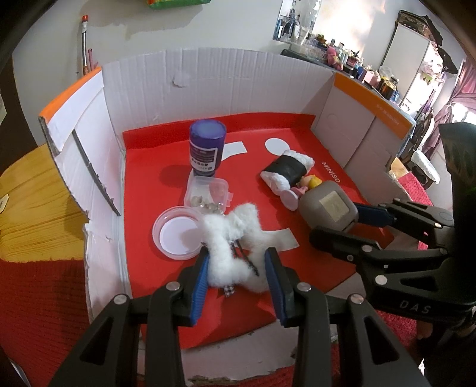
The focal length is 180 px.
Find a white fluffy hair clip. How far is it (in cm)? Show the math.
Location: (220, 230)
Opposite edges: (235, 207), (247, 288)
Size in pixels = √((247 - 235)² + (288 - 207)²) = 82 px
Real size ≈ 5.6 cm
Distance = focal length · real size / size in pixels = 180 · 5.6 / 82 = 12.3 cm
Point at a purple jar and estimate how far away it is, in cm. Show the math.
Location: (207, 133)
Opposite edges: (190, 146), (223, 148)
Size in pixels = √((223 - 190)² + (148 - 146)²) = 33 px
Real size ≈ 2.4 cm
Distance = focal length · real size / size in pixels = 180 · 2.4 / 33 = 13.1 cm
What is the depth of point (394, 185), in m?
0.148
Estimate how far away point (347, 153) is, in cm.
20.2
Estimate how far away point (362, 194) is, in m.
0.194
